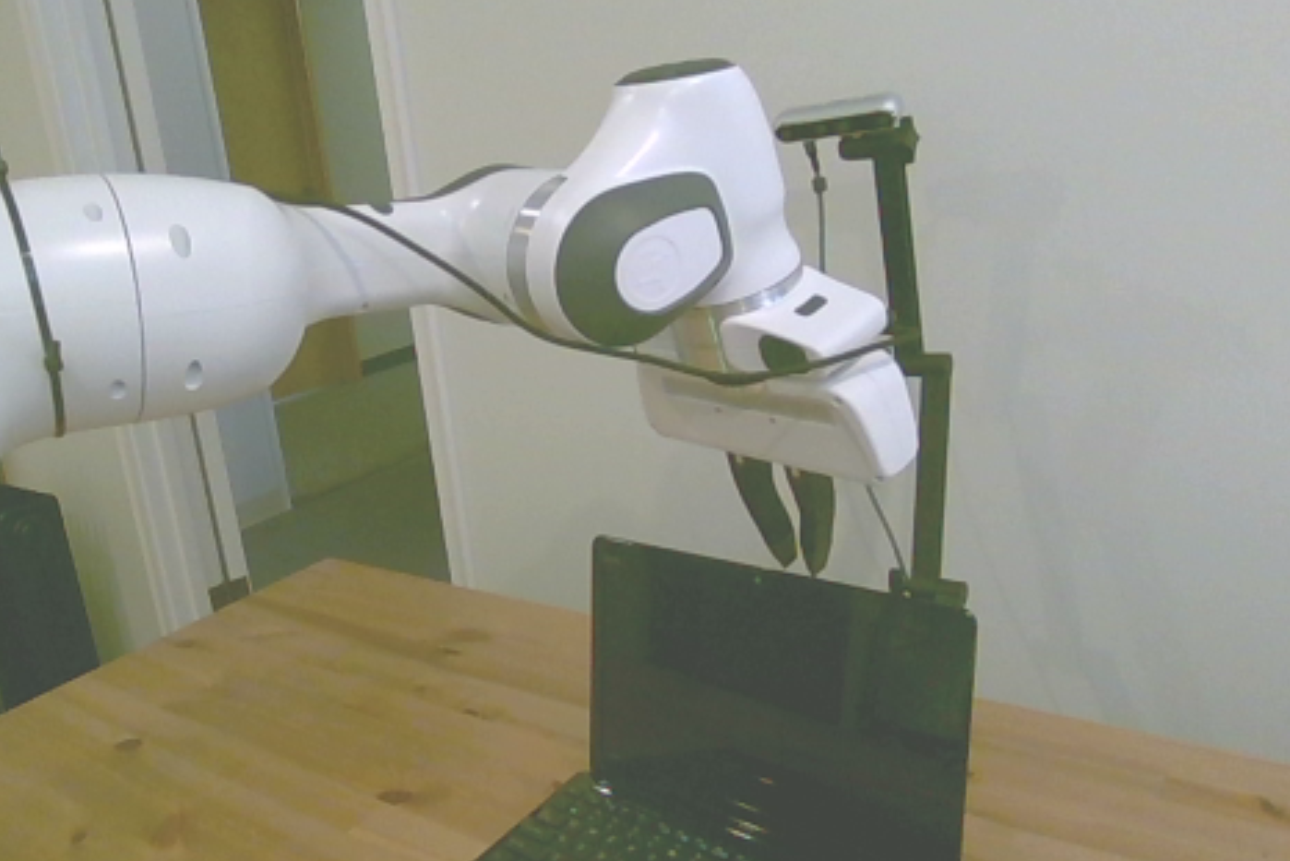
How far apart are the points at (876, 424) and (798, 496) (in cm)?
10.6
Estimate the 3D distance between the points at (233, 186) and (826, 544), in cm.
44.8
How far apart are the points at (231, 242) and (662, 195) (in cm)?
22.6
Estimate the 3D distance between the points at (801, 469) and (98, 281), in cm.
44.2
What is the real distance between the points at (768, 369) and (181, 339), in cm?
33.8
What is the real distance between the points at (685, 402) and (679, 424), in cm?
2.3
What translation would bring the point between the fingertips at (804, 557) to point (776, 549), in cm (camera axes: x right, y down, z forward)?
-1.8, -0.5, 0.4
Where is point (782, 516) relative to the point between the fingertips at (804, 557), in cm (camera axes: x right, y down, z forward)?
-1.5, -2.8, 0.2
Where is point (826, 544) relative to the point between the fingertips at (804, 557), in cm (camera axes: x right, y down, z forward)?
0.6, -1.3, -3.2
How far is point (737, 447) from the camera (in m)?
0.716
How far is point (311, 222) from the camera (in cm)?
57.9
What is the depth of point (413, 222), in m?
0.629
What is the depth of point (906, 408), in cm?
62.4
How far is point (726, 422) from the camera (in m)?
0.710
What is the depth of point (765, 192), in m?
0.604
